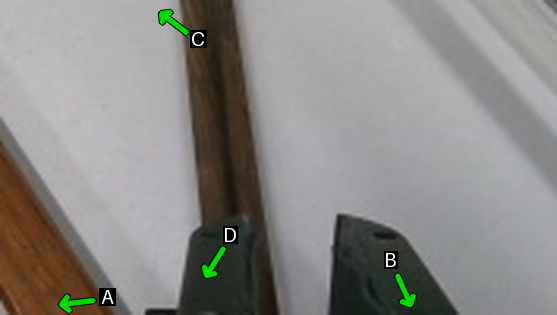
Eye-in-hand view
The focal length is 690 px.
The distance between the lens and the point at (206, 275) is 3 inches.
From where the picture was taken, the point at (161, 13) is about 6 inches away.
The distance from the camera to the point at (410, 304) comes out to 3 inches.
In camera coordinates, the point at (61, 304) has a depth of 4 inches.
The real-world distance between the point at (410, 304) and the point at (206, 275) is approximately 1 inch.
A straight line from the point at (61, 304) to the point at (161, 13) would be 3 inches long.
